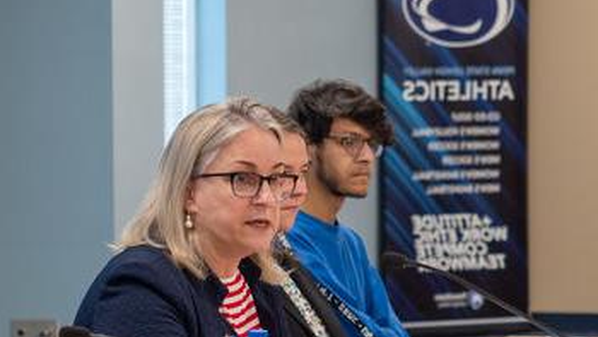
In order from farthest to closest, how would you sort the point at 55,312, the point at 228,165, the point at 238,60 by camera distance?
the point at 238,60 > the point at 55,312 > the point at 228,165

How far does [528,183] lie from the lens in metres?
10.4

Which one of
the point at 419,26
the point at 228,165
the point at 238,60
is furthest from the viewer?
the point at 419,26

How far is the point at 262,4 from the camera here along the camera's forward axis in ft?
28.5

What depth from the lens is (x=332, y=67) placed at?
9.52m

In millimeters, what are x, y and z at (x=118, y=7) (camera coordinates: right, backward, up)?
(-652, -6468, 581)

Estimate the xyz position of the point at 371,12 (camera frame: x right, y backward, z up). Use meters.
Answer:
(0.40, -9.91, 0.86)

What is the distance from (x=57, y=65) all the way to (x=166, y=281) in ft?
10.6

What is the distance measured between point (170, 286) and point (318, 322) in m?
0.99

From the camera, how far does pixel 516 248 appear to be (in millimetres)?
10193

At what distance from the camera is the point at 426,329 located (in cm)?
989

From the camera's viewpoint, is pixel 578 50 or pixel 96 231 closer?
pixel 96 231

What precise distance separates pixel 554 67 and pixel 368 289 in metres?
5.65

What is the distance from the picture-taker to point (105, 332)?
3.26 m

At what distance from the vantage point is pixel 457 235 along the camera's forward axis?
999 cm

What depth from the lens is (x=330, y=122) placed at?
4.94 metres

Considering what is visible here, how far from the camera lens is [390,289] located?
9867mm

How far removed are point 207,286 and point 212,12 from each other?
4.95 meters

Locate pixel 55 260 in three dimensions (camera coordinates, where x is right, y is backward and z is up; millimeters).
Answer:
(-878, -6412, -332)

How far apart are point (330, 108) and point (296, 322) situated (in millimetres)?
925

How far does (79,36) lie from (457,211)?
401cm

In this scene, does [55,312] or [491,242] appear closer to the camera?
[55,312]

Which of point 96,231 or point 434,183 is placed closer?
point 96,231
